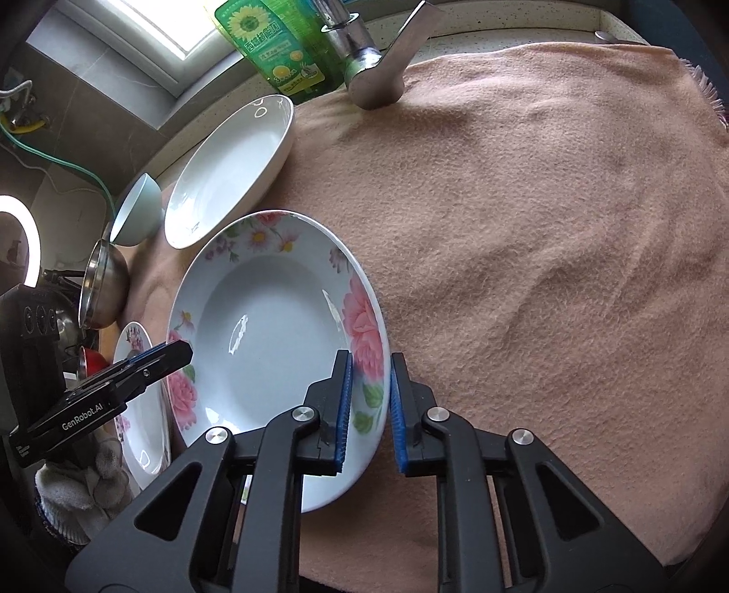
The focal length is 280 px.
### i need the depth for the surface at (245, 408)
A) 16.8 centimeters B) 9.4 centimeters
A) 16.8 centimeters

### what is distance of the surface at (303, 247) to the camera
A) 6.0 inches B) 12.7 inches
A) 6.0 inches

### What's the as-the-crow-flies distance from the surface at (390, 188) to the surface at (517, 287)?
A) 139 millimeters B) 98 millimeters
B) 98 millimeters

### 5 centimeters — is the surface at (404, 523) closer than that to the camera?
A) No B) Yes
A) No

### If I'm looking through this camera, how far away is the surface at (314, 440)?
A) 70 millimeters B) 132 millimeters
A) 70 millimeters

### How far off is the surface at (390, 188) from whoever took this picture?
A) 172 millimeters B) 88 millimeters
A) 172 millimeters

